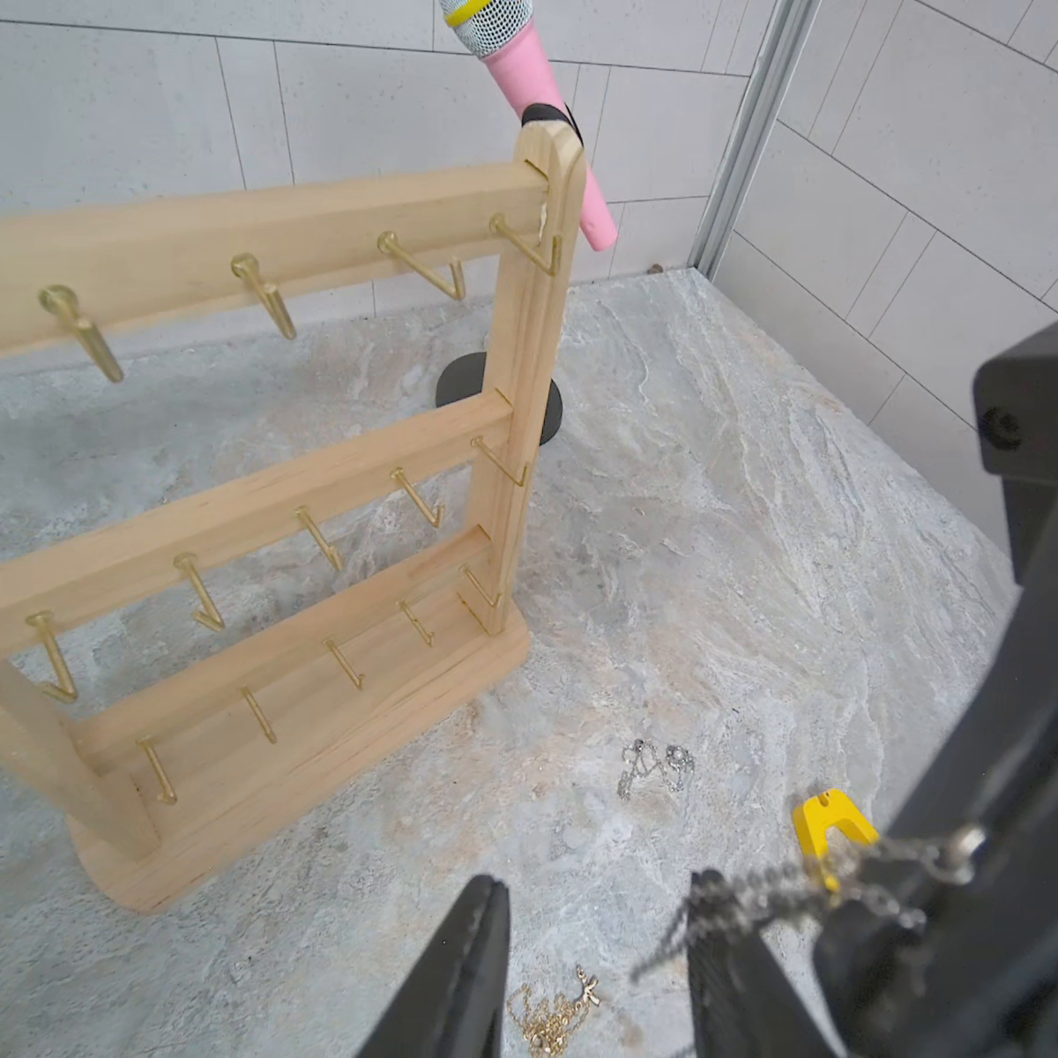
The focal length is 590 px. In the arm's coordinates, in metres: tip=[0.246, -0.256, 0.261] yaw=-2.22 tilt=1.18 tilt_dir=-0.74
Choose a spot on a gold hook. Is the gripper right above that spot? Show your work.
Gold hook: pixel (57, 299)
Where the gripper would land: (478, 1021)
Gap right in the image ≈ -0.124 m
Gap up in the image ≈ 0.098 m
Image right, in the arm's axes = (cos(yaw), sin(yaw)) = (cos(-2.22), sin(-2.22)) = (-0.605, -0.797)
Image up, in the arm's axes = (-sin(yaw), cos(yaw)) = (0.797, -0.605)
Move = gap right · image right + gap up · image up = -0.124 · (-0.605, -0.797) + 0.098 · (0.797, -0.605) = (0.153, 0.040) m
Target = tip + move = (0.246, -0.256) + (0.153, 0.040) = (0.399, -0.216) m
Length of the move = √(0.153² + 0.040²) = 0.158 m
Lined up (within 0.02 m)? 0.158 ≥ 0.02, so no
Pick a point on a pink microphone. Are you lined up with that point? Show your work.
Pink microphone: pixel (504, 34)
Where the gripper would land: (478, 1021)
Gap right in the image ≈ -0.060 m (measured in the arm's xy plane; from this camera angle, the point appears right of the landing spot)
Gap up in the image ≈ 0.393 m
Image right, in the arm's axes = (cos(yaw), sin(yaw)) = (cos(-2.22), sin(-2.22)) = (-0.605, -0.797)
Image up, in the arm's axes = (-sin(yaw), cos(yaw)) = (0.797, -0.605)
Move = gap right · image right + gap up · image up = -0.060 · (-0.605, -0.797) + 0.393 · (0.797, -0.605) = (0.350, -0.190) m
Target = tip + move = (0.246, -0.256) + (0.350, -0.190) = (0.596, -0.446) m
Length of the move = √(0.350² + (-0.190)²) = 0.398 m
Lined up (within 0.02 m)? 0.398 ≥ 0.02, so no
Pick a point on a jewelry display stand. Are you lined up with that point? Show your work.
Jewelry display stand: pixel (210, 758)
Where the gripper would land: (478, 1021)
Gap right in the image ≈ -0.151 m
Gap up in the image ≈ 0.098 m
Image right, in the arm's axes = (cos(yaw), sin(yaw)) = (cos(-2.22), sin(-2.22)) = (-0.605, -0.797)
Image up, in the arm's axes = (-sin(yaw), cos(yaw)) = (0.797, -0.605)
Move = gap right · image right + gap up · image up = -0.151 · (-0.605, -0.797) + 0.098 · (0.797, -0.605) = (0.169, 0.061) m
Target = tip + move = (0.246, -0.256) + (0.169, 0.061) = (0.415, -0.195) m
Length of the move = √(0.169² + 0.061²) = 0.180 m
Lined up (within 0.02 m)? 0.180 ≥ 0.02, so no
